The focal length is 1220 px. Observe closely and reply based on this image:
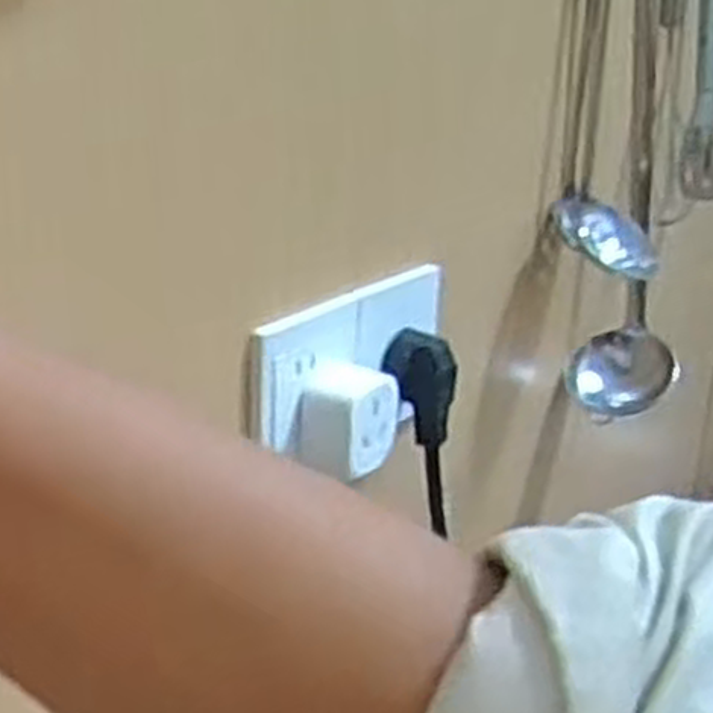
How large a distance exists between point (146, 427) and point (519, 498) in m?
0.698

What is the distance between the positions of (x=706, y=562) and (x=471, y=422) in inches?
22.63

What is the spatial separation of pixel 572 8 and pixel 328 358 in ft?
1.090

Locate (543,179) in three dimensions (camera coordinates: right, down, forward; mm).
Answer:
(129, -121, 835)

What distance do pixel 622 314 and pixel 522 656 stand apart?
762 millimetres

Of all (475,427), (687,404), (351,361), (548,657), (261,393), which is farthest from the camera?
(687,404)

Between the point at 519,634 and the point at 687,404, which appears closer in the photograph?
the point at 519,634

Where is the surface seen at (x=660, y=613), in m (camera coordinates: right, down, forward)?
(0.055, 0.046, 0.217)

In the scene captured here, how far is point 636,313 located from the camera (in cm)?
93.8

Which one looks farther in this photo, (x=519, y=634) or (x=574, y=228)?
(x=574, y=228)

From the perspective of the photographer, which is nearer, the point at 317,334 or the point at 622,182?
the point at 317,334

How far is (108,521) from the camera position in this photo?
215mm

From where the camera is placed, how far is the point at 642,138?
91.8 centimetres

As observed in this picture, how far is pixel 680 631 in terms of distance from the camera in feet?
0.702

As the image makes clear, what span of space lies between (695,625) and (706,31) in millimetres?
830

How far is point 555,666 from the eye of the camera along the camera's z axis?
198 millimetres

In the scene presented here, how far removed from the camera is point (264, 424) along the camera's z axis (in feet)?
1.924

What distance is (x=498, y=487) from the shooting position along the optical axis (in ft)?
2.837

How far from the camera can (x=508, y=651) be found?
205mm

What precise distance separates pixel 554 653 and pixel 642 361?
744 millimetres

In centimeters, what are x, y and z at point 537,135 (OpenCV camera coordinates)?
(12.2, -14.8, 81.7)

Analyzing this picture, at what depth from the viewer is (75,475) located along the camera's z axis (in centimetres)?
21.5

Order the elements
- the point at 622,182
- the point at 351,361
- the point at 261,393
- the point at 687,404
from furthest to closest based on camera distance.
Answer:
the point at 687,404
the point at 622,182
the point at 351,361
the point at 261,393
